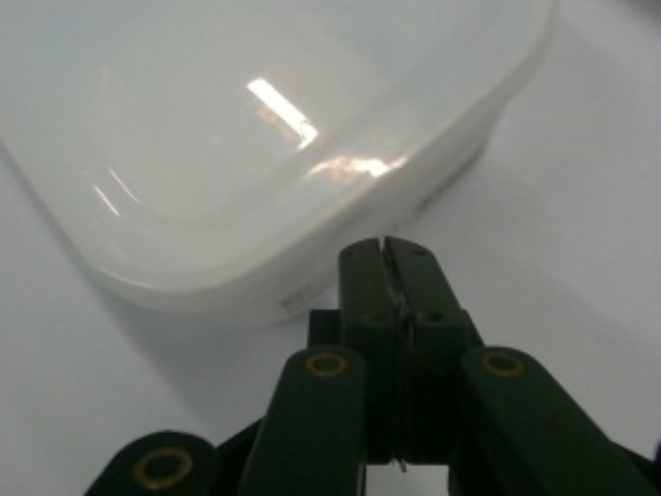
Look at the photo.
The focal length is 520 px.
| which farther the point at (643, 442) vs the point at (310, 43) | point at (310, 43) |
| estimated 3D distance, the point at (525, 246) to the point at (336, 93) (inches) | 3.1 |
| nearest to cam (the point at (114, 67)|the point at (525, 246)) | point at (525, 246) |
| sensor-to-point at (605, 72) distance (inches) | 6.5 |
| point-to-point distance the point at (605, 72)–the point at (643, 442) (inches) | 4.5 |
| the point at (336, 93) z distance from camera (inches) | 6.8 |
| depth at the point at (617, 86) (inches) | 6.4 |
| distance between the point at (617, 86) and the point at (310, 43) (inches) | 4.0 |
